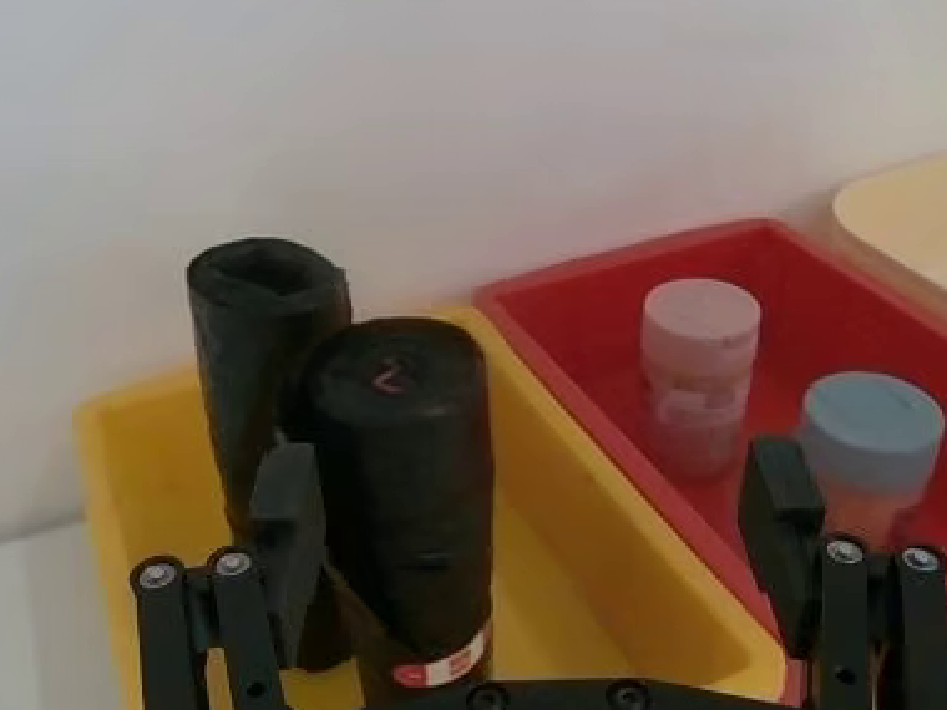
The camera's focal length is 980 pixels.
Question: 7 cm wide hole, the pink-lidded jar at pixel 701,322 pass or not
Answer: Yes

Question: How far away from the viewer does the pink-lidded jar at pixel 701,322 sit? No need to be exact.
Answer: Maybe 44 cm.

Question: Give me a length estimate for the pink-lidded jar at pixel 701,322. No need to be exact.
Answer: My estimate is 9 cm.

